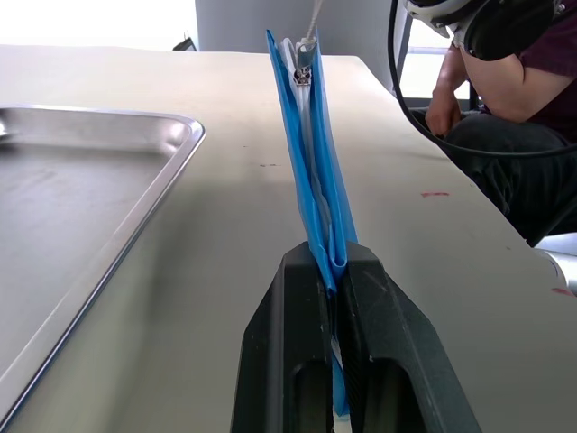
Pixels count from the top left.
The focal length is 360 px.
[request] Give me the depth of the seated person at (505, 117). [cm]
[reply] 69.6 centimetres
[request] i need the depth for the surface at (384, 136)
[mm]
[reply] 336 millimetres
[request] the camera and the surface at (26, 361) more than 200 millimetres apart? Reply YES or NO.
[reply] NO
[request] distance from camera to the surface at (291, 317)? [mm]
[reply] 64 millimetres
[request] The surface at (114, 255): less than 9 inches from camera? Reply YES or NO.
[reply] YES
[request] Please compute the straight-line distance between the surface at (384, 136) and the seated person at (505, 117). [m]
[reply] 0.506 metres
